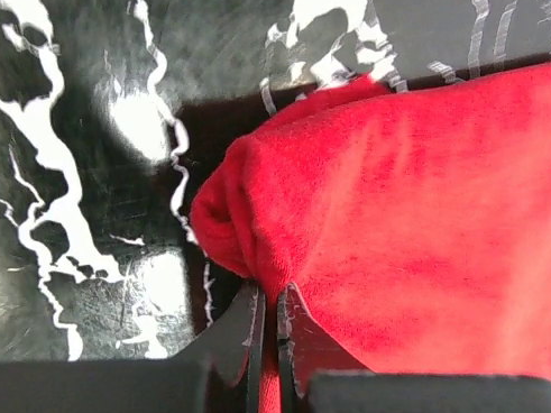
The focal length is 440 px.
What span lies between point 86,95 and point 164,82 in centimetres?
2.3

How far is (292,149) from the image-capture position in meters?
0.141

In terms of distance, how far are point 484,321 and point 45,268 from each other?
0.691 ft

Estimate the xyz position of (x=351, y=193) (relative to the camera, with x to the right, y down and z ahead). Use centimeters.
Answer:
(2.9, -0.5, 16.7)

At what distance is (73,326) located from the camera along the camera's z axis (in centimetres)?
14.7

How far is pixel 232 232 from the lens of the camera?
0.454 feet

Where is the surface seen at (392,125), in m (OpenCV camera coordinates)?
(0.044, -0.030, 0.166)

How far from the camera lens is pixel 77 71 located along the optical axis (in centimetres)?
12.4

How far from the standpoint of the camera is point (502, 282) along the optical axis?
0.749ft

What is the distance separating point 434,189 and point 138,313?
13.3 cm

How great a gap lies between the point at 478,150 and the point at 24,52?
0.576 feet

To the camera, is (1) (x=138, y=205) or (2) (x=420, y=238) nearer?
(1) (x=138, y=205)

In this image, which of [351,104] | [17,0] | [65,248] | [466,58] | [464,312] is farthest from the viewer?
[464,312]

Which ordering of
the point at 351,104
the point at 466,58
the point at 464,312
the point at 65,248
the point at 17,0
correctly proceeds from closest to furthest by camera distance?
1. the point at 17,0
2. the point at 65,248
3. the point at 351,104
4. the point at 466,58
5. the point at 464,312

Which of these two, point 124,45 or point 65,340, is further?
point 65,340

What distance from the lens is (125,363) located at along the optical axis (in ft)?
0.108

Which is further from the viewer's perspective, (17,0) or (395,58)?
(395,58)

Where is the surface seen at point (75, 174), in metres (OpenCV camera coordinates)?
(-0.060, -0.010, 0.132)

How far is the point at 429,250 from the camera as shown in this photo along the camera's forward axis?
202 millimetres

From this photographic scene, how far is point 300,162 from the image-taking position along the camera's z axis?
14.2 centimetres

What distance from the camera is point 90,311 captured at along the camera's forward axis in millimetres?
148

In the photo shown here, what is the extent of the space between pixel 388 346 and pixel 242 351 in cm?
13.9

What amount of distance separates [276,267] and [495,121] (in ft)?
0.415
